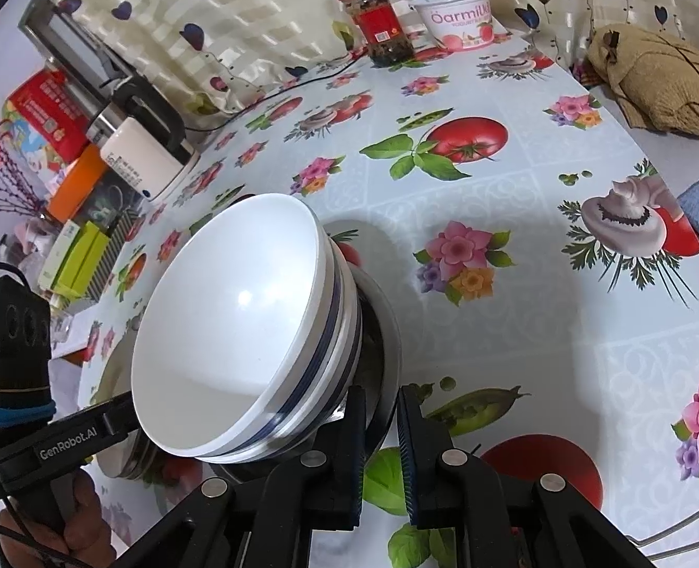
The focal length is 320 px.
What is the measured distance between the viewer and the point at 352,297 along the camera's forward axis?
0.116m

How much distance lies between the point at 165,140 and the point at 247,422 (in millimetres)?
604

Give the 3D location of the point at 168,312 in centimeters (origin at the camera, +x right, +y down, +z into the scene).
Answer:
(-9.4, 1.3, 14.7)

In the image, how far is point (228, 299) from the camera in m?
0.158

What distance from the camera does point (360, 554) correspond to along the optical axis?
11.7 centimetres

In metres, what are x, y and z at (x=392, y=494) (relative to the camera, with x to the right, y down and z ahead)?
(0.019, 0.100, 0.128)

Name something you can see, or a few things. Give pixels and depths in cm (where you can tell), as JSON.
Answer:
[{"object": "burlap bag", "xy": [662, 84]}, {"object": "white bowls", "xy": [230, 323], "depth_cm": 15.8}]

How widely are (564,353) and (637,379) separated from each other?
0.042m

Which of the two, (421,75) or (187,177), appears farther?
(187,177)

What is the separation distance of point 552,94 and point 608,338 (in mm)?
234

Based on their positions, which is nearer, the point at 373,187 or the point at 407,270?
the point at 407,270

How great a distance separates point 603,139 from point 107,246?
78.7 cm

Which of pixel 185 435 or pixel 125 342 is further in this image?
pixel 125 342

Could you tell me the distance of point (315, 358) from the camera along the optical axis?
91mm

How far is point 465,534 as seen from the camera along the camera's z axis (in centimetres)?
4.6

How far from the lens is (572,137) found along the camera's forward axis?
181 millimetres

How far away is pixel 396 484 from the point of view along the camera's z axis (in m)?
0.130

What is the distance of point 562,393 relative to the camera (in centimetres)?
11.5
